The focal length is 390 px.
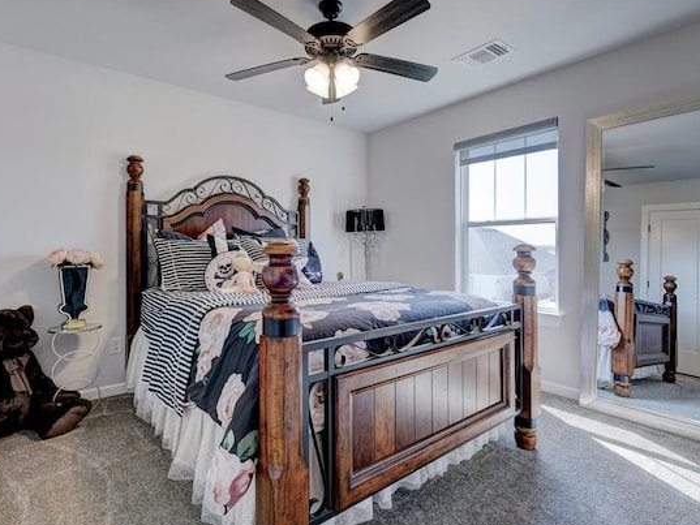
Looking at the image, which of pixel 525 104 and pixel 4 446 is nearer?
pixel 4 446

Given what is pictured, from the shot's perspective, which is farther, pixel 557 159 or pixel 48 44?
pixel 557 159

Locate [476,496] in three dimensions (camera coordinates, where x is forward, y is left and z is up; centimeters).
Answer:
(181, -57, -107)

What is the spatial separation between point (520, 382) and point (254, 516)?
1596 millimetres

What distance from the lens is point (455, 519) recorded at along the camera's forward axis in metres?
1.65

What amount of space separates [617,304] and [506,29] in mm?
2027

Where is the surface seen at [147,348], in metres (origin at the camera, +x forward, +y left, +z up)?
(2.54, 1.34, -0.57)

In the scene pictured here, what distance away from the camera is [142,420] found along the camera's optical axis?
255 cm

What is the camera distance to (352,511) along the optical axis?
1568 mm

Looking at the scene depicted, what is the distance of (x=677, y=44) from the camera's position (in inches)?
100

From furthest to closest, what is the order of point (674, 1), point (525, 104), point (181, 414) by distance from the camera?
1. point (525, 104)
2. point (674, 1)
3. point (181, 414)

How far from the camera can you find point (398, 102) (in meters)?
3.71

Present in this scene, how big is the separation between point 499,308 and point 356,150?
3.07 m

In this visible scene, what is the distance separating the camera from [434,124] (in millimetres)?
4004

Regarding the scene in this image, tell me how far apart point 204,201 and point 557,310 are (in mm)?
3077

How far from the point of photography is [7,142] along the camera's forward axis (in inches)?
101

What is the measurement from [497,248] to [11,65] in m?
4.05

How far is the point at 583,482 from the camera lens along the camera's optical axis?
194cm

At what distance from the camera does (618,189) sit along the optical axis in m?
2.83

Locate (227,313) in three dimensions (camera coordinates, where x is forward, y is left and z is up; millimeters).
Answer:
(1836, 584, -240)

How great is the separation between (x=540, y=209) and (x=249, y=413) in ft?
9.78

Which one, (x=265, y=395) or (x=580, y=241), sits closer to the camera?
(x=265, y=395)

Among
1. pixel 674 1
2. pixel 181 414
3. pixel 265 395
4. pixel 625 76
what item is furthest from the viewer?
pixel 625 76
